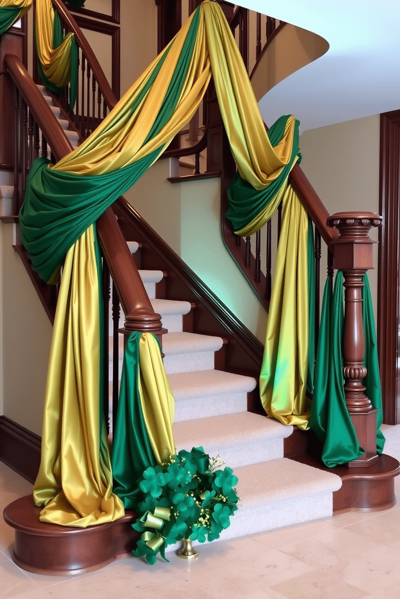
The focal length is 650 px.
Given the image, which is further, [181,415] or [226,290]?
[226,290]

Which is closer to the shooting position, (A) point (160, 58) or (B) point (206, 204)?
(A) point (160, 58)

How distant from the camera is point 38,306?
3.63m

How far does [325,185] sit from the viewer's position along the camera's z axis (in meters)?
5.59

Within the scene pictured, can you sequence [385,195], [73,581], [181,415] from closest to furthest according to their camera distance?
[73,581] < [181,415] < [385,195]

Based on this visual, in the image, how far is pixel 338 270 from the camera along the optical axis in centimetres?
336

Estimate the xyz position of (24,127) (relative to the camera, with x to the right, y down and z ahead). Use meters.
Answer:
(-1.03, -1.02, 3.86)

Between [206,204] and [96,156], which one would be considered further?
[206,204]

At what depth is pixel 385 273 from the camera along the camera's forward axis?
5148mm

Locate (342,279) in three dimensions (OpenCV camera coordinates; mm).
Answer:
(728, -104, 3340)

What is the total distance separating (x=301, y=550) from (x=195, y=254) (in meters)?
2.17

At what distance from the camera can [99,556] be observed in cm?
260

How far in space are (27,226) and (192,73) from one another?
1138mm

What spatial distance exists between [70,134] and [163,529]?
13.3 ft

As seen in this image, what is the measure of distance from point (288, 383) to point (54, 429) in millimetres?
1313

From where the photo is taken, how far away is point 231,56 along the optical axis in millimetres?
3434

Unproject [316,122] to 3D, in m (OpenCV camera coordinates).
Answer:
(0.97, -1.48, 5.45)

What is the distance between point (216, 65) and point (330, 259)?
3.87ft

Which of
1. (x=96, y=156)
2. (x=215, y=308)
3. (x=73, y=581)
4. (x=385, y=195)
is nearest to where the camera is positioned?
(x=73, y=581)

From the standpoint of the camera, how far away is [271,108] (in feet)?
16.7

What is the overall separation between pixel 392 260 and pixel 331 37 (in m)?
2.03

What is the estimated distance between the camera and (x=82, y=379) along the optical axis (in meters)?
2.75

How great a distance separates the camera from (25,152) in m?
3.84
